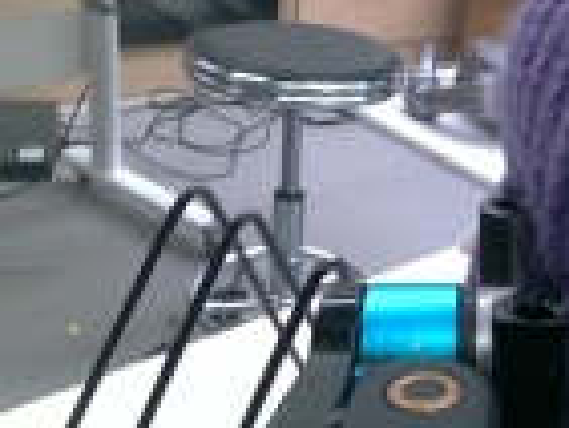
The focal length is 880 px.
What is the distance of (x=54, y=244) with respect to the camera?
2014mm

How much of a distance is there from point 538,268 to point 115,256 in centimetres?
192.1

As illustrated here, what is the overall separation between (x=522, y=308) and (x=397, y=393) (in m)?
0.017

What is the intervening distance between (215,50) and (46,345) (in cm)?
67.2

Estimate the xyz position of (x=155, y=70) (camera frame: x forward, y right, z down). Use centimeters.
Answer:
(289.8, -37.7, -44.6)

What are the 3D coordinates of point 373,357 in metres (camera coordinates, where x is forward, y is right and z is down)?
(0.087, 0.009, 0.014)

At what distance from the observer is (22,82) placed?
6.566 ft

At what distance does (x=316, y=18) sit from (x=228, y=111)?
0.489 meters

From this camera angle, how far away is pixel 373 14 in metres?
3.150

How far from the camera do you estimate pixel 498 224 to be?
9.4 centimetres

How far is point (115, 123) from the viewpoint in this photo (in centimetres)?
212.8

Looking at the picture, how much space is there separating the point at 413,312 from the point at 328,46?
4.340ft

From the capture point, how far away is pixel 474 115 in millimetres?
2700

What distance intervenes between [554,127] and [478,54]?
283.5cm

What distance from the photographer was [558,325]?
3.16 inches

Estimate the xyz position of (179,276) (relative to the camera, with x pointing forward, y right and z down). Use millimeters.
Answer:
(1876, -198, 127)

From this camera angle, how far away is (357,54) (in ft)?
4.421

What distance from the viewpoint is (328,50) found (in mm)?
1352
